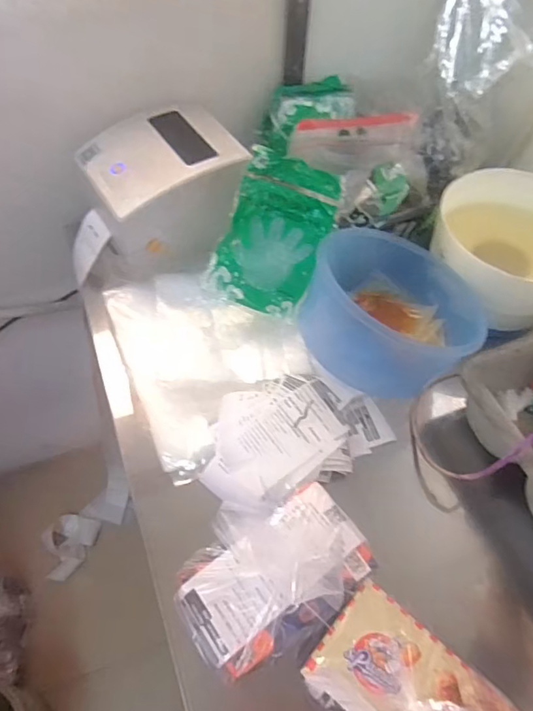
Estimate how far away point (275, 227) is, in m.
0.648
